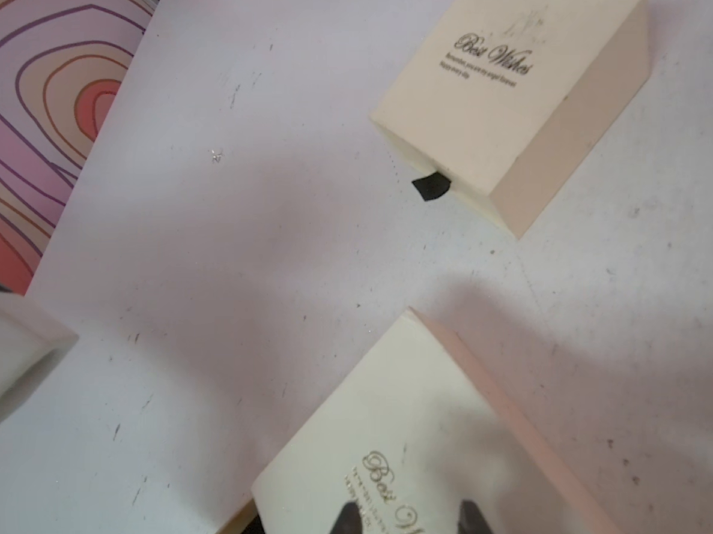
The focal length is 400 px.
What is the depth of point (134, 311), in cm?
32.5
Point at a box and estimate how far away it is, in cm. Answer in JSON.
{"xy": [528, 68], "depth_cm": 14.9}
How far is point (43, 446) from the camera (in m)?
0.338
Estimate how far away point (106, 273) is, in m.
0.377
